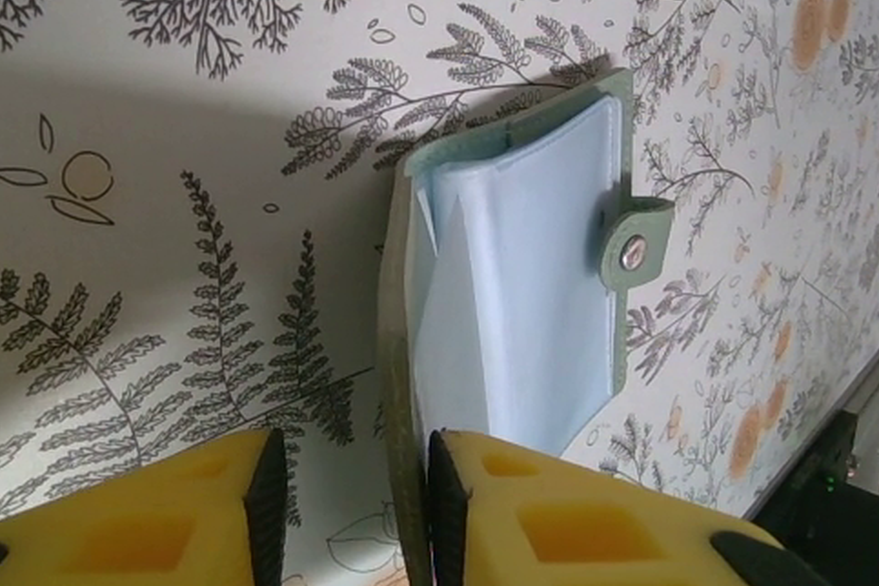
Would moving the gripper 3.7 inches in its pointing direction leave it still before the sage-green bifold wallet?
Answer:
nope
If the jaws kept going straight ahead, would they pass within 0.62 inches of the sage-green bifold wallet?
Answer:
nope
